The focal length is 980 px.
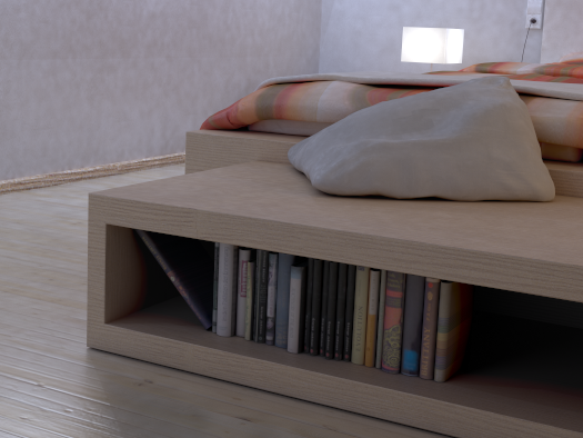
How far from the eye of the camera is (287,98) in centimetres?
245

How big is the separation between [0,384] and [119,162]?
245cm

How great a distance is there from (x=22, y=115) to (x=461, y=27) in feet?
8.48

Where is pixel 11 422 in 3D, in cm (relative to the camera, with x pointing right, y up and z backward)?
(-44, -32, -154)

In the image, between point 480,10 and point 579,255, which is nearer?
point 579,255

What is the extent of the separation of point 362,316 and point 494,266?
294 mm

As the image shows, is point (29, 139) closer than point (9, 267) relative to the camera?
No

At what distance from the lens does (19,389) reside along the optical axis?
1.68 m

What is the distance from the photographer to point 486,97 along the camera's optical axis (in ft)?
6.87

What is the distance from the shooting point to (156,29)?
421 centimetres

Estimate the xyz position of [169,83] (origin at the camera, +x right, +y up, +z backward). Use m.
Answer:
(-0.54, 0.60, -4.36)

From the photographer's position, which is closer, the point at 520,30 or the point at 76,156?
the point at 76,156

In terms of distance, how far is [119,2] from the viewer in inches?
156

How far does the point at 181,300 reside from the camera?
206 centimetres

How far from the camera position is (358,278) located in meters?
1.70

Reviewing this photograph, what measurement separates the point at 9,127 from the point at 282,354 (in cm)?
210

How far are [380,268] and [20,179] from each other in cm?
230

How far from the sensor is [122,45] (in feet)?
13.2

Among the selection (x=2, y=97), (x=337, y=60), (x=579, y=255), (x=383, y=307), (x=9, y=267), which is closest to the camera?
(x=579, y=255)

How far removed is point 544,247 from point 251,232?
0.48 m

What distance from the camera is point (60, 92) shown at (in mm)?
3727

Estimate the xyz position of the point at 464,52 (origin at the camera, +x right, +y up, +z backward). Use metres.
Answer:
(0.92, 0.88, -5.23)

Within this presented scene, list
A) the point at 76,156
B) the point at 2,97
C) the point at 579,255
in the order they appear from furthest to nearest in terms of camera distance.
the point at 76,156 → the point at 2,97 → the point at 579,255
